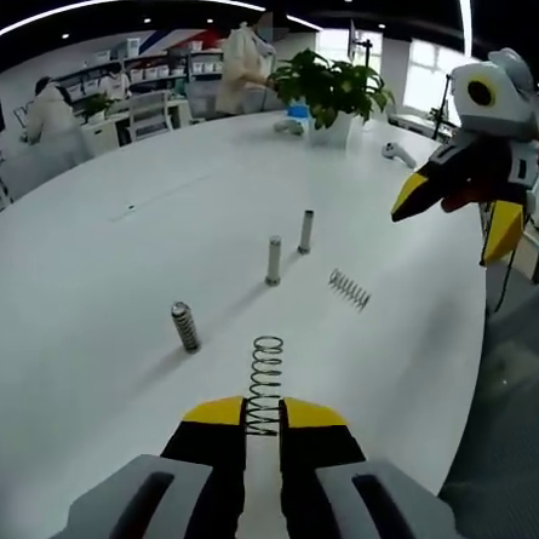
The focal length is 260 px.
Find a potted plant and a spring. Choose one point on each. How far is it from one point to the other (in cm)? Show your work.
Potted plant: at (97, 103), depth ≈ 212.8 cm
Spring: at (339, 281), depth ≈ 29.7 cm
Offset across the image ≈ 319.3 cm
Depth offset = 212.8 - 29.7 = 183.1 cm
Total distance = √(offset across the image² + depth offset²) = √(319.3² + 183.1²) = 368.1 cm
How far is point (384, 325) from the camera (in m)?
0.252
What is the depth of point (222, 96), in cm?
130.6
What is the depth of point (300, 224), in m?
0.384
